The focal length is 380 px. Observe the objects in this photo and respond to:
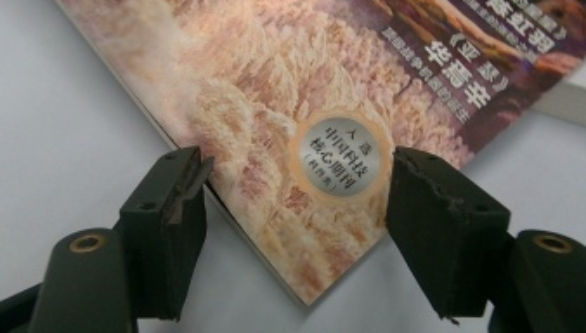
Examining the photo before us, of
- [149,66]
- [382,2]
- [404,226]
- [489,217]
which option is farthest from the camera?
[382,2]

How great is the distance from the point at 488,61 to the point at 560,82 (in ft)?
0.103

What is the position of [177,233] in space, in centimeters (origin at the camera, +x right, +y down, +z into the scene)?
(-2.2, 1.3, 7.0)

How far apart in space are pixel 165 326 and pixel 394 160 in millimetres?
72

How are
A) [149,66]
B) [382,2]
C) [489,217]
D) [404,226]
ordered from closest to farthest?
1. [489,217]
2. [404,226]
3. [149,66]
4. [382,2]

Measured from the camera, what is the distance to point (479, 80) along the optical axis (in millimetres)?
126

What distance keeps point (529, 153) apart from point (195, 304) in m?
0.127

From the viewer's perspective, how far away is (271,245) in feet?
0.336

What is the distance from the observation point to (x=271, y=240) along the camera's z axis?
0.338 feet

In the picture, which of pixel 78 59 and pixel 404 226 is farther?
pixel 78 59

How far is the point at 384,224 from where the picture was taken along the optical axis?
0.342ft

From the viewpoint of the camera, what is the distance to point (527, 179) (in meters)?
0.136

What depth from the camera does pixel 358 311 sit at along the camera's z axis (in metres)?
0.105

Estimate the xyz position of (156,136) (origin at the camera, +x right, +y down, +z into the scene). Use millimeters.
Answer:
(-43, -10, 117)

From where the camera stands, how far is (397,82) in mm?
121

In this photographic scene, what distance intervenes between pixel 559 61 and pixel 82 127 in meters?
0.159

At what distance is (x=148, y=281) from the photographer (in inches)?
2.67

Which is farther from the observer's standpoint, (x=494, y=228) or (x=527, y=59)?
(x=527, y=59)

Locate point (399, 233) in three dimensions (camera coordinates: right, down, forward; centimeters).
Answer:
(2.6, 1.6, 9.2)

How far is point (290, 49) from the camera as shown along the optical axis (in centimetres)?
10.8

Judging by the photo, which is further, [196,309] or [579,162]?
[579,162]

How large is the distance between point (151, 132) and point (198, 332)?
2.42 inches
